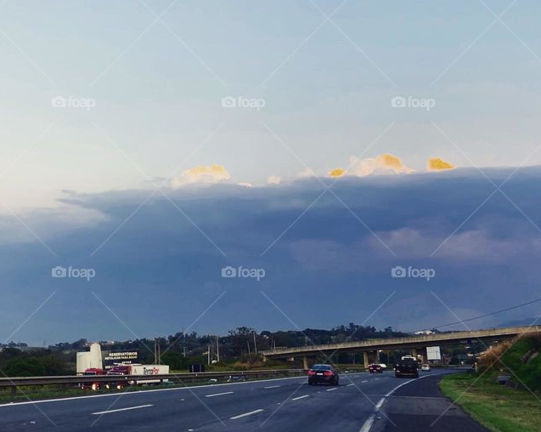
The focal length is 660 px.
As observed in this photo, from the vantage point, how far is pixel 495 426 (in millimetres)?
19688

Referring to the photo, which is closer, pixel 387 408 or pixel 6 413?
pixel 6 413

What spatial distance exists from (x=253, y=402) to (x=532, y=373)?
76.5 ft

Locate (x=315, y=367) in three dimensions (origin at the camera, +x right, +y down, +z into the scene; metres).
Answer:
(3.04, 10.44, 46.56)

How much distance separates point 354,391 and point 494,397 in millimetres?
7538

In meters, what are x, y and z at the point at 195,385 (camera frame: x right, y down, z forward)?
(-5.11, 11.43, 45.07)

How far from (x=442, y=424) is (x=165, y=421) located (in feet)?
27.0

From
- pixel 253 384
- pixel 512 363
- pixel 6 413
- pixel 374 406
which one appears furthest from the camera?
pixel 512 363

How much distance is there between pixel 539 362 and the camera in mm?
43923

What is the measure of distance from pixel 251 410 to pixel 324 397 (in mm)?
9664

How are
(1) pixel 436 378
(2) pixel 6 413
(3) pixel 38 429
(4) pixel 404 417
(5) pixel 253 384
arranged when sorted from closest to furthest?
(3) pixel 38 429, (2) pixel 6 413, (4) pixel 404 417, (5) pixel 253 384, (1) pixel 436 378

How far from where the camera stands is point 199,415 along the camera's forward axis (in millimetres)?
19608

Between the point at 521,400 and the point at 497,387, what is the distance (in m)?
14.8

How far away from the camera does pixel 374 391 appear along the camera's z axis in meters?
39.4

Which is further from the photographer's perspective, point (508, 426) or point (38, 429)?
point (508, 426)

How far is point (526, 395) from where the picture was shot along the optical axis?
3604 centimetres

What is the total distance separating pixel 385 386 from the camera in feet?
157

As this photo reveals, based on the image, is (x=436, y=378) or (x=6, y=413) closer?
(x=6, y=413)

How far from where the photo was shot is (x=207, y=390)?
35.4 meters

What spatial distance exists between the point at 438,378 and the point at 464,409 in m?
51.2

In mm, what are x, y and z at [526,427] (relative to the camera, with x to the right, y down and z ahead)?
(7090, 5856, 19289)

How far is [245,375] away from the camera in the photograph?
66356mm

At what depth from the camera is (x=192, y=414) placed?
19.8 m
